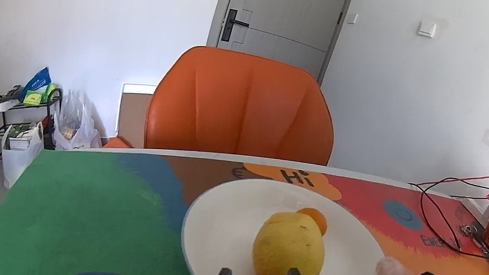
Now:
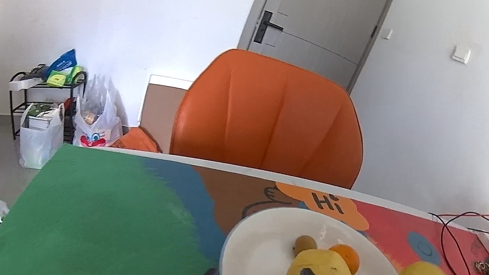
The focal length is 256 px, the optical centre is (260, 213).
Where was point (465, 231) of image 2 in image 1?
[448, 198]
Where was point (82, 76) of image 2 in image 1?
[57, 93]
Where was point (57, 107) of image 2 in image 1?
[36, 126]
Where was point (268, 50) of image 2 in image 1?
[236, 46]
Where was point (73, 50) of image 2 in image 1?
[46, 68]
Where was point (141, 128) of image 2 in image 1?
[119, 137]
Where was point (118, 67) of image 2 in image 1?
[92, 81]
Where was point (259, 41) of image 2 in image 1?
[227, 39]
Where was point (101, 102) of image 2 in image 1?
[78, 116]
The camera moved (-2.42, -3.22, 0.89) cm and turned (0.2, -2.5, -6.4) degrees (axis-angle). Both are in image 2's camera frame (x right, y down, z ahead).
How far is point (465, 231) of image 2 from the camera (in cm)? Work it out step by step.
In image 1: (448, 198)
Lens distortion: too large to triangulate
Depth by eye: about 59.4 cm
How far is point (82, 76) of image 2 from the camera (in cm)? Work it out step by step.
In image 1: (57, 93)
Lens distortion: too large to triangulate
Depth by eye: about 119.2 cm
